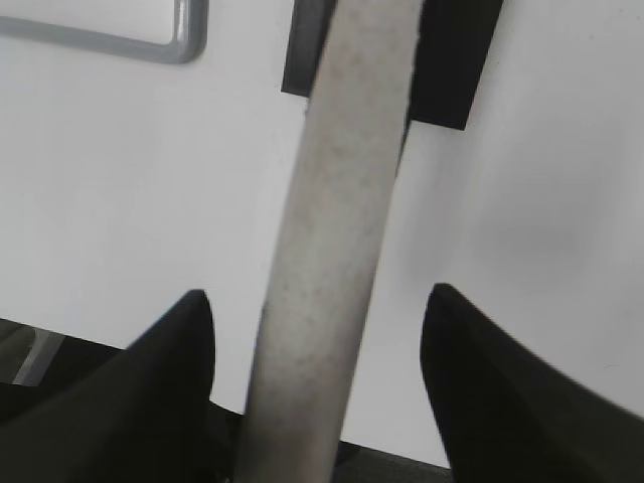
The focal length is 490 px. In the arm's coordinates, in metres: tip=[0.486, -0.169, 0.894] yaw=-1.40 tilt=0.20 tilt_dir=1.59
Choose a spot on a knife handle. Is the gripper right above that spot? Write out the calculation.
Knife handle: pixel (341, 201)
Where the gripper would land: (319, 326)
Error right in the picture ≈ 0.009 m
Error up in the picture ≈ 0.045 m
Picture right, in the arm's axes = (cos(yaw), sin(yaw)) = (cos(-1.40), sin(-1.40)) = (0.170, -0.985)
Picture up, in the arm's axes = (-sin(yaw), cos(yaw)) = (0.985, 0.170)
Move = error right × picture right + error up × picture up = 0.009 × (0.170, -0.985) + 0.045 × (0.985, 0.170) = (0.046, -0.001) m
New position = tip + move = (0.486, -0.169) + (0.046, -0.001) = (0.532, -0.170) m
Length of the move = √(0.046² + (-0.001)²) = 0.046 m
Lined up (within 0.02 m)? 0.046 ≥ 0.02, so no
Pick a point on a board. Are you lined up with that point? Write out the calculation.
Board: pixel (185, 45)
Where the gripper would land: (319, 326)
Error right in the picture ≈ -0.073 m
Error up in the picture ≈ 0.058 m
Picture right, in the arm's axes = (cos(yaw), sin(yaw)) = (cos(-1.40), sin(-1.40)) = (0.170, -0.985)
Picture up, in the arm's axes = (-sin(yaw), cos(yaw)) = (0.985, 0.170)
Move = error right × picture right + error up × picture up = -0.073 × (0.170, -0.985) + 0.058 × (0.985, 0.170) = (0.045, 0.082) m
New position = tip + move = (0.486, -0.169) + (0.045, 0.082) = (0.531, -0.087) m
Length of the move = √(0.045² + 0.082²) = 0.094 m
Lined up (within 0.02 m)? 0.094 ≥ 0.02, so no
